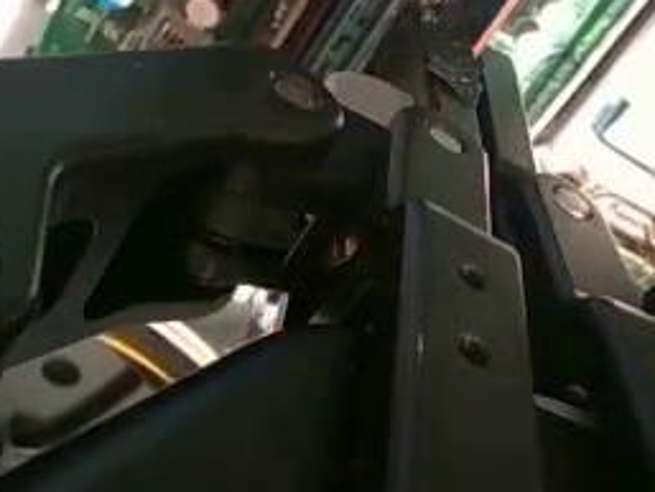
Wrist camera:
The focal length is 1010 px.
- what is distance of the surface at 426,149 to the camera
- 118 mm.
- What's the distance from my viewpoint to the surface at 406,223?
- 100 mm.
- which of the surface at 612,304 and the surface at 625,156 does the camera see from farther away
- The surface at 625,156.
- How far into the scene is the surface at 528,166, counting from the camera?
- 137 mm.
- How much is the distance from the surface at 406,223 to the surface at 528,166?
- 43 mm.
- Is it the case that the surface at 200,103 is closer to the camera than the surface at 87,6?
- Yep.
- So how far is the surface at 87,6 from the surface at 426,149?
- 99 mm.
